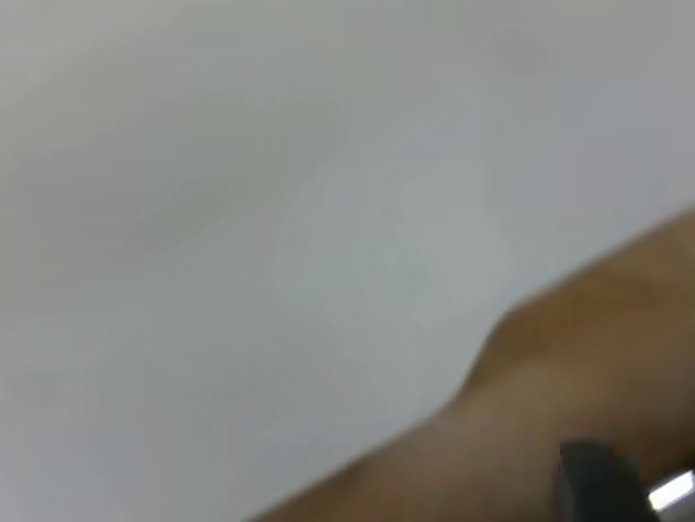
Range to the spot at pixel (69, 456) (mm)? 448 mm.
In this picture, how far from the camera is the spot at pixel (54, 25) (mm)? 483 mm.
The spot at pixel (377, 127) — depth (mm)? 467 mm.
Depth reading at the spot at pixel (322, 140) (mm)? 467 mm.
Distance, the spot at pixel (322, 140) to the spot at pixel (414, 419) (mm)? 133 mm.
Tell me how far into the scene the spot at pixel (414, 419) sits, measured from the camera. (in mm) 444 mm.
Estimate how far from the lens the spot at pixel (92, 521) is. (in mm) 443 mm.
